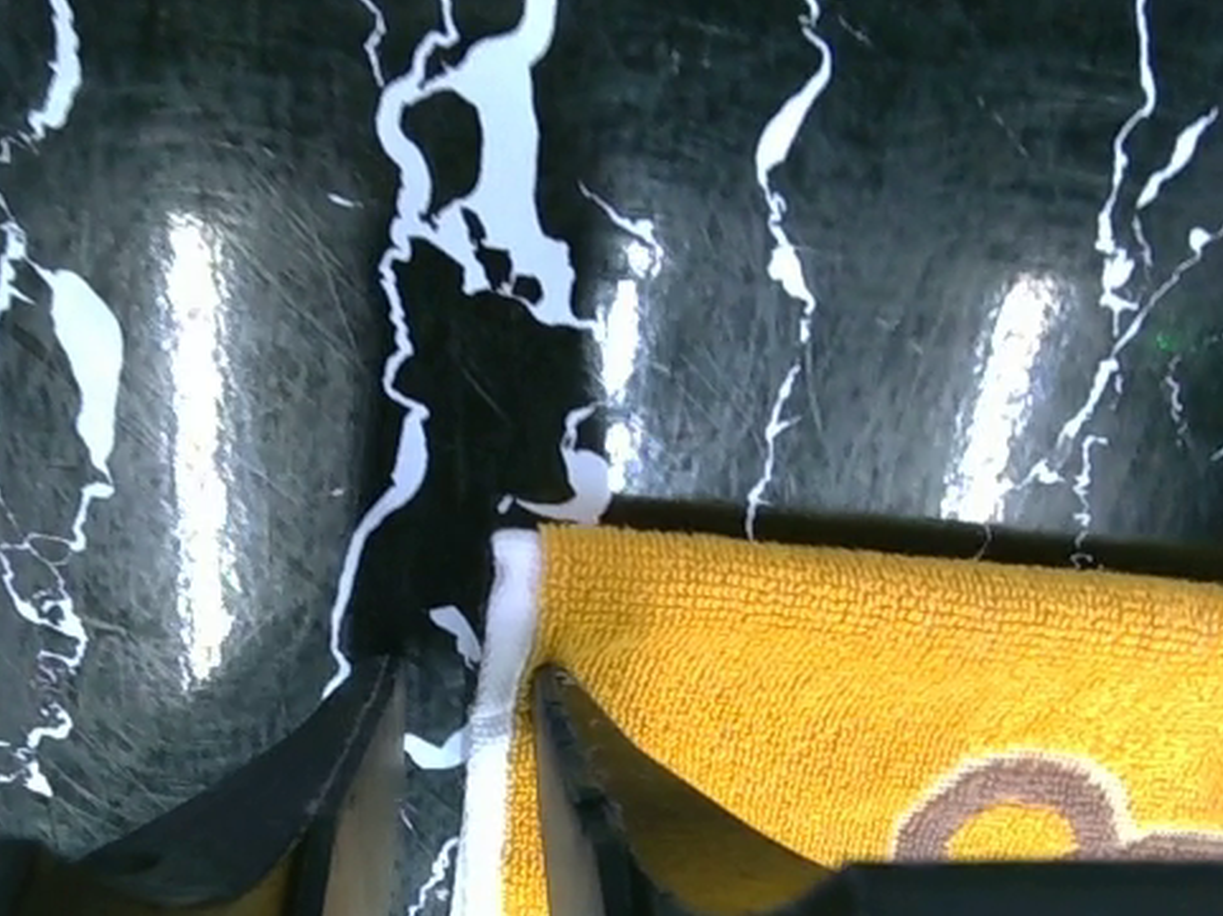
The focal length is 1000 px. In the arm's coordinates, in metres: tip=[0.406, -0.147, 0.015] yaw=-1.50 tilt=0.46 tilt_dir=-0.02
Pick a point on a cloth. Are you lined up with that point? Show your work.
Cloth: pixel (873, 706)
Where the gripper would land: (466, 685)
Error right in the picture ≈ 0.061 m
Error up in the picture ≈ -0.001 m
Picture right, in the arm's axes = (cos(yaw), sin(yaw)) = (cos(-1.50), sin(-1.50)) = (0.071, -0.997)
Picture up, in the arm's axes = (-sin(yaw), cos(yaw)) = (0.997, 0.071)
Move = error right * picture right + error up * picture up = 0.061 * (0.071, -0.997) + (-0.001) * (0.997, 0.071) = (0.003, -0.061) m
New position = tip + move = (0.406, -0.147) + (0.003, -0.061) = (0.409, -0.208) m
Distance to move = sqrt(0.003^2 + (-0.061)^2) = 0.061 m
Lined up (within 0.02 m)? 0.061 >= 0.02, so no
